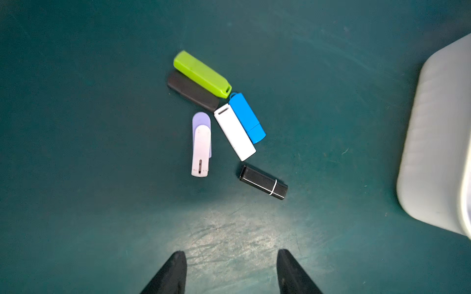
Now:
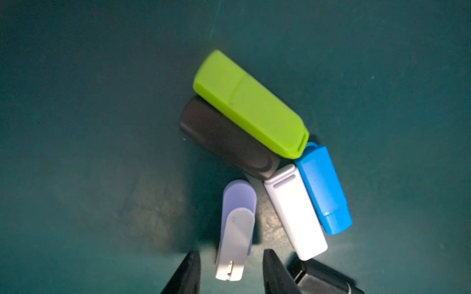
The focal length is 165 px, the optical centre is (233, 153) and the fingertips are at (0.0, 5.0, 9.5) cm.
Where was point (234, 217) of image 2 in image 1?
[199, 130]
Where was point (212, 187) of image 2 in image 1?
[187, 120]
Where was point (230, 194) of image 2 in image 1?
[196, 118]
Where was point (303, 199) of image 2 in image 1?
[235, 120]
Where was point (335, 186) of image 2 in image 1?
[250, 113]
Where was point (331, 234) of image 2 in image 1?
[255, 143]
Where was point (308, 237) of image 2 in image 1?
[242, 144]
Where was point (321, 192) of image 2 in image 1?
[244, 117]
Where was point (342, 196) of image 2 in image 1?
[256, 118]
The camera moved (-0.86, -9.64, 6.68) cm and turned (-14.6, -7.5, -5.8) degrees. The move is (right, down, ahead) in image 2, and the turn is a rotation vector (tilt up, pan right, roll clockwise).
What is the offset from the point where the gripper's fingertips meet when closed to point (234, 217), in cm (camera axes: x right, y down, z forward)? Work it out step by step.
Same point in image 1: (199, 130)
Lens distortion: small
Without the rotation = (199, 130) rotated by (14.6, 7.5, 5.8) degrees = (224, 83)
Disparity in y = 83 − 217 = -134 px
Pixels from centre = 83 − 153 = -70 px
Depth = (focal length × move down − pixels from centre × move ahead) ÷ disparity = (165 × (-9.64) − (-70) × 6.68) ÷ (-134) = (-1590.6 − (-467.6)) ÷ (-134) = -1123 ÷ (-134) = 8.4 cm
Right of the camera ≈ 0.1 cm
Down from the camera ≈ 3.0 cm
From the fingertips = (right, down, depth) − fingertips = (0.1, 3.0, 8.4) − (0.0, 5.0, 9.5) = (0.1, -2.0, -1.1) cm
Between the fingers? no
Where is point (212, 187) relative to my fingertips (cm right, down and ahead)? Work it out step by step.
Same point in image 1: (187, 120)
Lens distortion: small
Without the rotation = (187, 120) rotated by (14.6, 7.5, 5.8) degrees = (213, 71)
Disparity in y = 71 − 187 = -116 px
Pixels from centre = 71 − 153 = -82 px
Depth = (focal length × move down − pixels from centre × move ahead) ÷ disparity = (165 × (-9.64) − (-82) × 6.68) ÷ (-116) = (-1590.6 − (-547.76)) ÷ (-116) = -1042.84 ÷ (-116) = 9.0 cm
Right of the camera = (x − centre x) × depth ÷ focal length = (212 − 233) × 9.0 ÷ 165 = -1.1 cm
Down from the camera = (y − centre y) × depth ÷ focal length = (187 − 153) × 9.0 ÷ 165 = 1.9 cm
From the fingertips = (right, down, depth) − fingertips = (-1.1, 1.9, 9.0) − (0.0, 5.0, 9.5) = (-1.1, -3.1, -0.5) cm
Between the fingers? no
